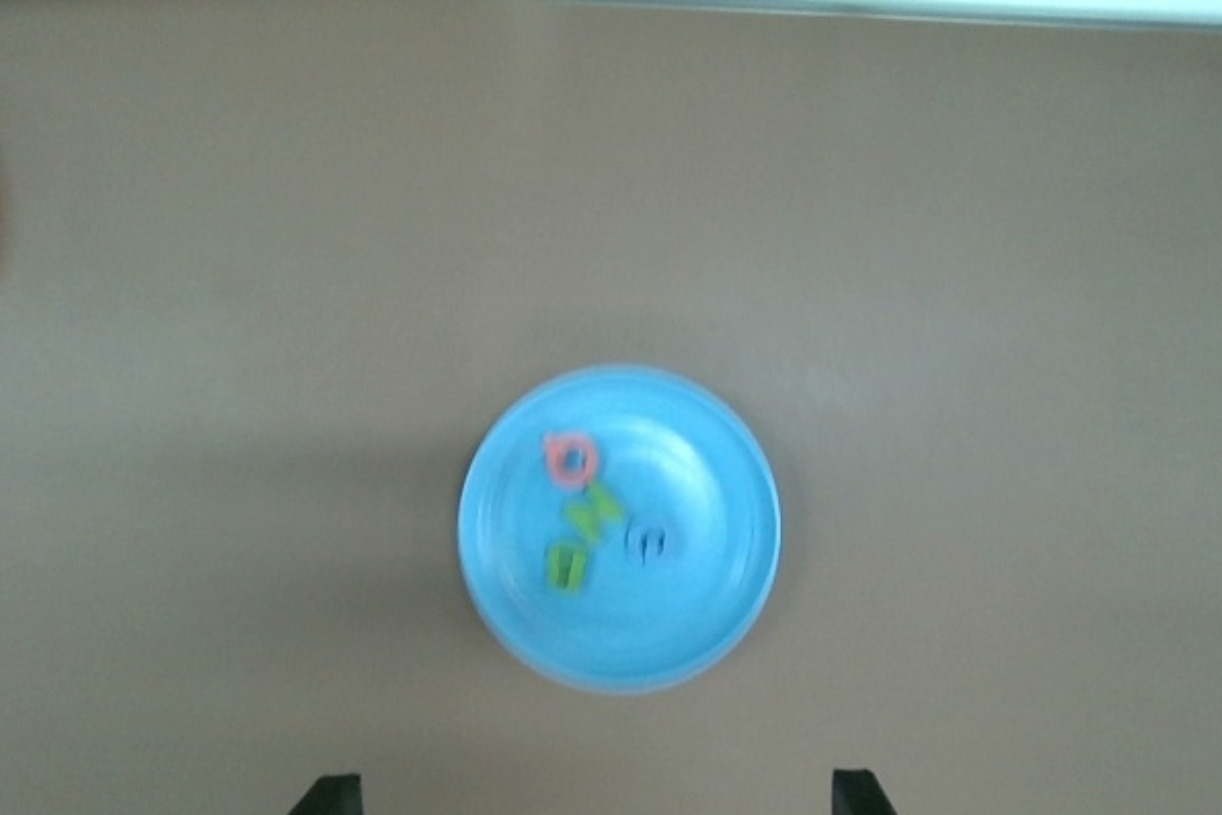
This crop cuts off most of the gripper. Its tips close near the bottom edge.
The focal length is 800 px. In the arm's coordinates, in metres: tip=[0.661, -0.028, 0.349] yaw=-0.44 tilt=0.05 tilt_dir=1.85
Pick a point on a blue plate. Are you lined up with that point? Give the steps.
Blue plate: at (619, 518)
Where the gripper would land: (645, 547)
Offset right in the image ≈ -0.017 m
Offset up in the image ≈ 0.020 m
Image right, in the arm's axes = (cos(yaw), sin(yaw)) = (cos(-0.44), sin(-0.44)) = (0.905, -0.426)
Image up, in the arm's axes = (-sin(yaw), cos(yaw)) = (0.426, 0.905)
Move = offset right * image right + offset up * image up = -0.017 * (0.905, -0.426) + 0.020 * (0.426, 0.905) = (-0.007, 0.025) m
Goal = tip + move = (0.661, -0.028) + (-0.007, 0.025) = (0.654, -0.003) m
Distance to move = sqrt((-0.007)^2 + 0.025^2) = 0.026 m
Lined up (within 0.02 m)? 0.026 >= 0.02, so no
